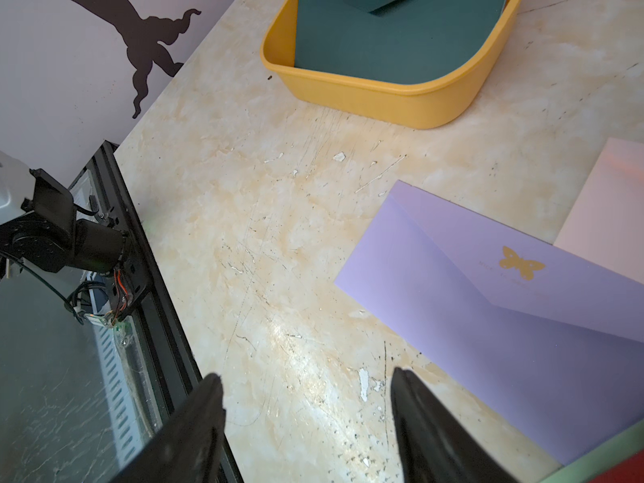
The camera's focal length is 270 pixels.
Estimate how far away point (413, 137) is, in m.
0.266
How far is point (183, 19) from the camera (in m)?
0.559
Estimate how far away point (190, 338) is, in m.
0.311
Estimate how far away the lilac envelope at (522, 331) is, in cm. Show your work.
Actual span: about 11.2 cm
Opposite edges: (491, 407), (558, 249)
Apparent span = sqrt((558 - 491)^2 + (407 - 249)^2) = 172 px
Distance from the camera = focal length * actual span / apparent span = 270 * 11.2 / 172 = 17.6 cm
